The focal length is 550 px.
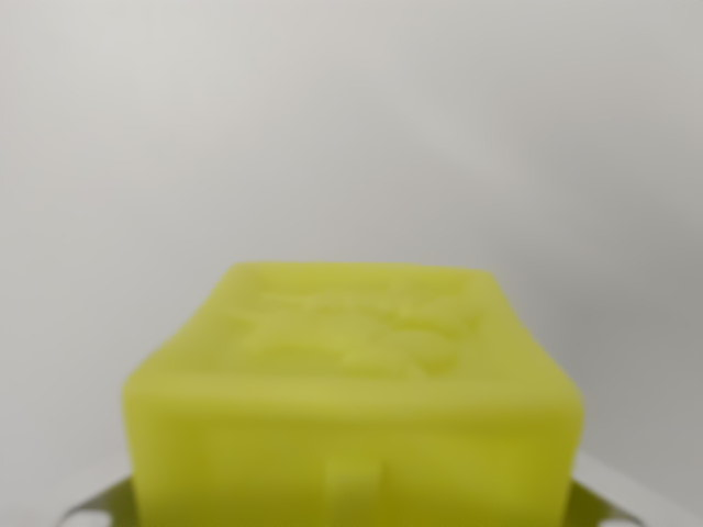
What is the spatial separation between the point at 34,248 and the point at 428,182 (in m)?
0.219

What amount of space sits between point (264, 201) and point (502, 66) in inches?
5.60

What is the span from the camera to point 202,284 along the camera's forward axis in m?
0.315

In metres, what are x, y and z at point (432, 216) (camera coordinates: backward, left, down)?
(-0.305, -0.040, -0.027)

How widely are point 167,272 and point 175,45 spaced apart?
0.393 ft

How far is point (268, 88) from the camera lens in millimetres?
286

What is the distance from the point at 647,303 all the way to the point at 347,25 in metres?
0.225

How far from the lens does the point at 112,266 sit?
31.1 cm

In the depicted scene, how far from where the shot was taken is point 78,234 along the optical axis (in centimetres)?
30.6

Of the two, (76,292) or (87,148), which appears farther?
(76,292)

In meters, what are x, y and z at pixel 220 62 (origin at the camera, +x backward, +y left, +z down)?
(-0.282, 0.071, -0.103)

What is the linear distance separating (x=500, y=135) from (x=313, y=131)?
0.322 ft

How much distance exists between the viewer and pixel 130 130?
0.291 metres

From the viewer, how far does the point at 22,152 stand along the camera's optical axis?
0.294 metres

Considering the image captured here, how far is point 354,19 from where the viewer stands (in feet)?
0.910

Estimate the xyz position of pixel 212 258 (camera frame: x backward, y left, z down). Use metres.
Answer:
(-0.311, 0.082, -0.004)

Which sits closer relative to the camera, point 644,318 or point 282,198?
point 282,198

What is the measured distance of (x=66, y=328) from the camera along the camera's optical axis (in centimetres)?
32.1

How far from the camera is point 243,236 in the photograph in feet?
1.009
